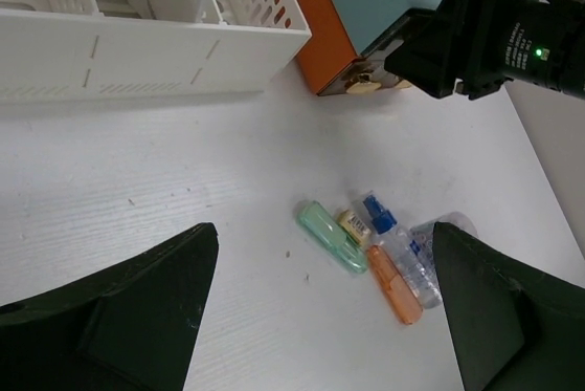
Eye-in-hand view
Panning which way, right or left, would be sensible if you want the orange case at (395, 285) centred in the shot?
right

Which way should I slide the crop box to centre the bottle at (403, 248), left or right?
right

